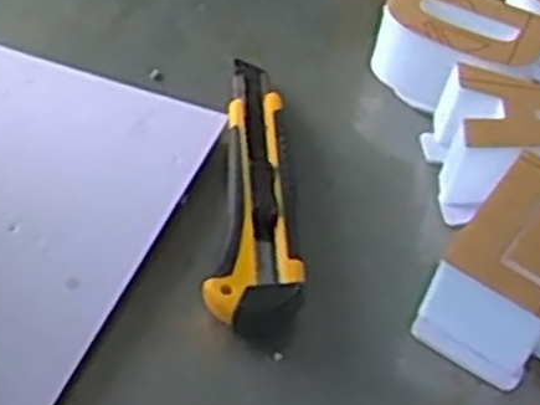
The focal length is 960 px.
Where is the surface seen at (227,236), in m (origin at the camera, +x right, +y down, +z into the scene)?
(-0.020, 0.015, 0.443)

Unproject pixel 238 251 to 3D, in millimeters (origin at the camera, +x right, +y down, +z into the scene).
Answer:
(-14, 22, 434)

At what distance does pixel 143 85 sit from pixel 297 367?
0.588ft

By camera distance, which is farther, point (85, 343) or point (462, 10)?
point (462, 10)

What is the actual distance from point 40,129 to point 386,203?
179mm

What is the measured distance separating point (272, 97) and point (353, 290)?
0.110 m

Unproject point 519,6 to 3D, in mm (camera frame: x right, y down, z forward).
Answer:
(138, -109, 549)

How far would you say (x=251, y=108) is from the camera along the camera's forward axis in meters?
0.497

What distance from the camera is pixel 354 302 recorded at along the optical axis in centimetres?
45.0

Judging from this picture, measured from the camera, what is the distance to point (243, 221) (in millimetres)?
448

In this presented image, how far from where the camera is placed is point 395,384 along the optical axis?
42.5cm

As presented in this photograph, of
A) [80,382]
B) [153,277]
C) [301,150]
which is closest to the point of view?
[80,382]

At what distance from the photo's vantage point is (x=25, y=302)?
1.389ft

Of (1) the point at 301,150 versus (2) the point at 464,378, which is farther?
(1) the point at 301,150

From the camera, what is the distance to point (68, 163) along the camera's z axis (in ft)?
1.550

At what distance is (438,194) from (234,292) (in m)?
0.128

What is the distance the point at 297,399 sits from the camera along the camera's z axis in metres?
0.413

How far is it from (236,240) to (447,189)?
0.363ft

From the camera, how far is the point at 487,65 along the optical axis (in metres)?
0.487

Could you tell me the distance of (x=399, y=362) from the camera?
0.433 metres

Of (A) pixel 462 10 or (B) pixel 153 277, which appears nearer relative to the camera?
(B) pixel 153 277

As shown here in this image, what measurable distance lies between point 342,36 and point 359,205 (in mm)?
123

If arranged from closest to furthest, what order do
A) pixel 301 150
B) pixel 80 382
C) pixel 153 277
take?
pixel 80 382 → pixel 153 277 → pixel 301 150
